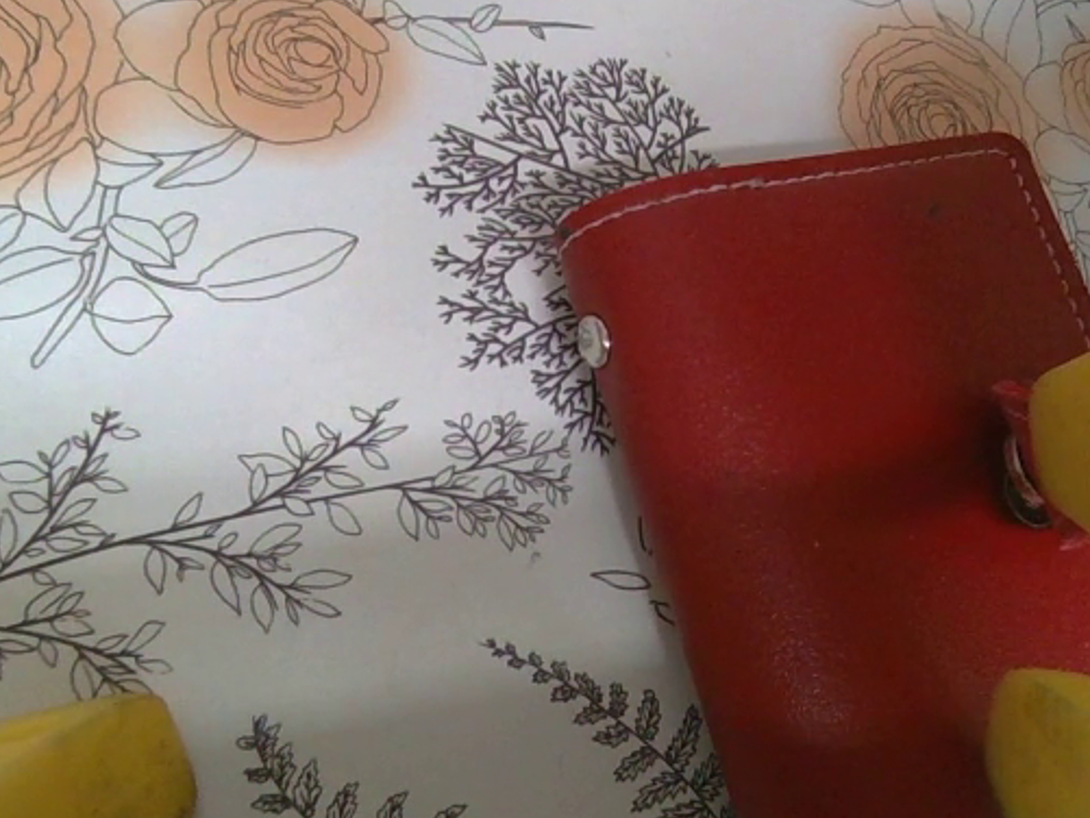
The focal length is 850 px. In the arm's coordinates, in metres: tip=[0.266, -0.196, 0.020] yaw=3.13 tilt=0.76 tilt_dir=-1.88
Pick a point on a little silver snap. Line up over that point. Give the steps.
Little silver snap: pixel (592, 338)
Spot straight below the gripper: (550, 706)
Error right in the picture ≈ 0.003 m
Error up in the picture ≈ 0.045 m
Picture right, in the arm's axes = (cos(yaw), sin(yaw)) = (cos(3.13), sin(3.13)) = (-1.000, 0.012)
Picture up, in the arm's axes = (-sin(yaw), cos(yaw)) = (-0.012, -1.000)
Move = error right × picture right + error up × picture up = 0.003 × (-1.000, 0.012) + 0.045 × (-0.012, -1.000) = (-0.004, -0.045) m
Target = tip + move = (0.266, -0.196) + (-0.004, -0.045) = (0.262, -0.241) m
Distance to move = √((-0.004)² + (-0.045)²) = 0.045 m
Already lined up (within 0.02 m)? 0.045 ≥ 0.02, so no
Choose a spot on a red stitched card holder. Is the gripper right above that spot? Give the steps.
Red stitched card holder: pixel (816, 320)
Spot straight below the gripper: (550, 706)
Error right in the picture ≈ 0.030 m
Error up in the picture ≈ 0.046 m
Picture right, in the arm's axes = (cos(yaw), sin(yaw)) = (cos(3.13), sin(3.13)) = (-1.000, 0.012)
Picture up, in the arm's axes = (-sin(yaw), cos(yaw)) = (-0.012, -1.000)
Move = error right × picture right + error up × picture up = 0.030 × (-1.000, 0.012) + 0.046 × (-0.012, -1.000) = (-0.031, -0.046) m
Target = tip + move = (0.266, -0.196) + (-0.031, -0.046) = (0.235, -0.242) m
Distance to move = √((-0.031)² + (-0.046)²) = 0.055 m
Lined up (within 0.02 m)? 0.055 ≥ 0.02, so no
